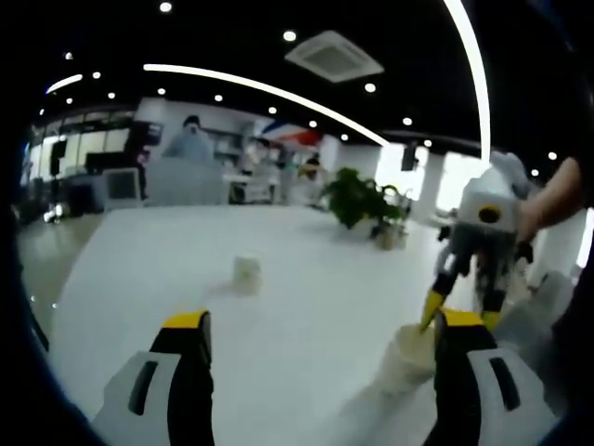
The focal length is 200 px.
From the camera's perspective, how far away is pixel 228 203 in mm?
2732

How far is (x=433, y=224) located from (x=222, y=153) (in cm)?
489.8

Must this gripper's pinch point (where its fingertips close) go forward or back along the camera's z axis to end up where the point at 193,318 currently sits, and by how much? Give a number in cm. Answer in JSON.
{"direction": "back", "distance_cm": 4.5}

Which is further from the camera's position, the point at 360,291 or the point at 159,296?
the point at 360,291

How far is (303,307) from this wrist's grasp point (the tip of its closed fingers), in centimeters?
26.8

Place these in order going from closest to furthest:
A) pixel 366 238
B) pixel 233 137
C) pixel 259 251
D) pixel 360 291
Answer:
1. pixel 360 291
2. pixel 259 251
3. pixel 366 238
4. pixel 233 137

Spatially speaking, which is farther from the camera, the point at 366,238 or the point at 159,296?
the point at 366,238

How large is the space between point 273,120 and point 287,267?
5529 mm

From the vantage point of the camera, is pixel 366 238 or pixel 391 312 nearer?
pixel 391 312

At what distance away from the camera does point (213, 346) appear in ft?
0.732

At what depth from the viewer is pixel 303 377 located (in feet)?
0.694

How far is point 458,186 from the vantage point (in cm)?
410.3

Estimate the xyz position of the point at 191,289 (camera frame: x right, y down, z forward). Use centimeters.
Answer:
(-25.4, 12.2, 32.7)

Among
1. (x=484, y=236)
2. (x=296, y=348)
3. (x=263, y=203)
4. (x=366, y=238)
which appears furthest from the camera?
(x=263, y=203)

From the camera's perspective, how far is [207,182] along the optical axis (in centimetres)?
96.8

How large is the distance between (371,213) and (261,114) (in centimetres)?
518.2

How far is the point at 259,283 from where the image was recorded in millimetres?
369

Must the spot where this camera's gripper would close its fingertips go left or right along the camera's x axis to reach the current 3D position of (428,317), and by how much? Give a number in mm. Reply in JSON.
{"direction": "right", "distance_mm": 120}

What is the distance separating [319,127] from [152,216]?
599.0cm

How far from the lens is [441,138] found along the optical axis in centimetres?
377.3

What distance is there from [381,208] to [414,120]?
4.317 metres

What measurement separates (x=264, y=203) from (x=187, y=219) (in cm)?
222.8

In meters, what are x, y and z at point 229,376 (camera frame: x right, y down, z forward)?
(-0.113, 0.191, 0.183)

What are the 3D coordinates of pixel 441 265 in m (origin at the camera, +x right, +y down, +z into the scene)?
(0.135, 0.040, 0.183)

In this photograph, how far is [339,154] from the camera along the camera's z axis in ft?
21.429

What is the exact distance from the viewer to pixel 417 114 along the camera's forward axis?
11.182ft

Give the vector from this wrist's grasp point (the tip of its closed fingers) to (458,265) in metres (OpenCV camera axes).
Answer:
(0.156, -0.011, 0.050)
